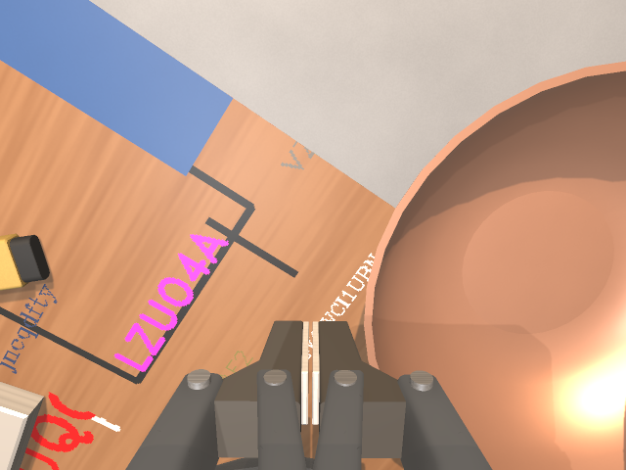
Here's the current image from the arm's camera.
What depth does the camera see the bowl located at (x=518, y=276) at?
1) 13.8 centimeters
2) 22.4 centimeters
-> 2
